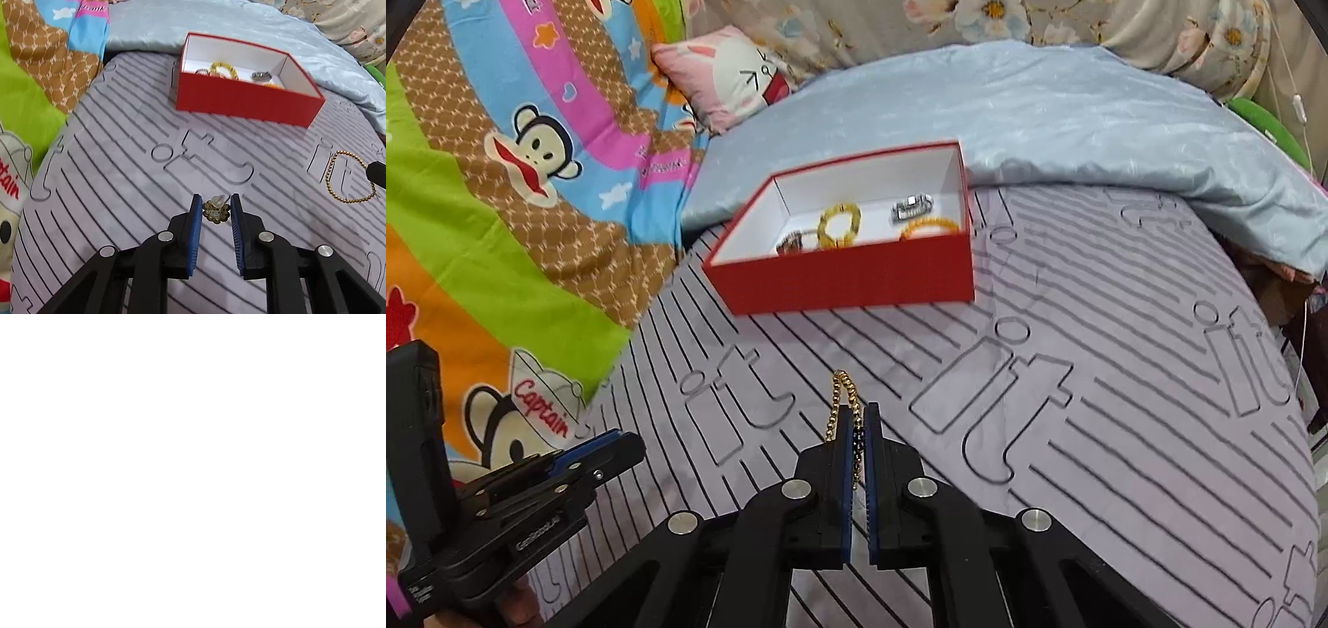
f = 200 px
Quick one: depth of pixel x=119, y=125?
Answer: 24.5 cm or so.
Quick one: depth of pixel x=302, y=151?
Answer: 25.8 cm or so.
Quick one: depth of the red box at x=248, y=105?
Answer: 26.5 cm or so.
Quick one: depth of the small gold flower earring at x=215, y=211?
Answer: 12.4 cm or so.
